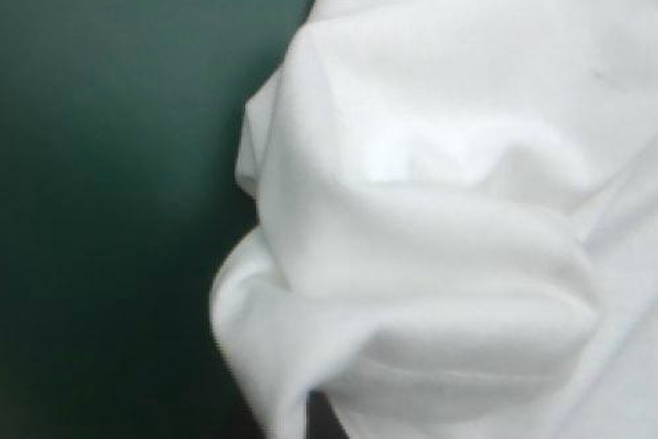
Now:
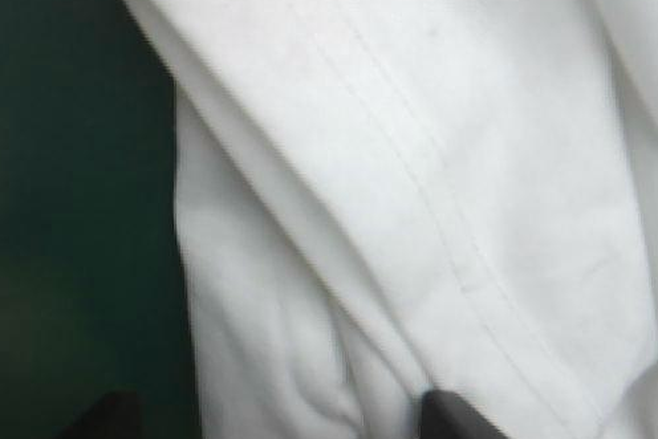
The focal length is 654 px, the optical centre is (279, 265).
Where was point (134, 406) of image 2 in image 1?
on the gripper
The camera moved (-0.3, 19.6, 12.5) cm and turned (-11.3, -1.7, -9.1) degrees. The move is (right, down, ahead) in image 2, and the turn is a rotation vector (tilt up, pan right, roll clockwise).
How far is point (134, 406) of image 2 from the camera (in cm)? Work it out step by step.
Same point in image 1: it moves with the camera, so can't triangulate
Depth by eye ≈ 11.1 cm
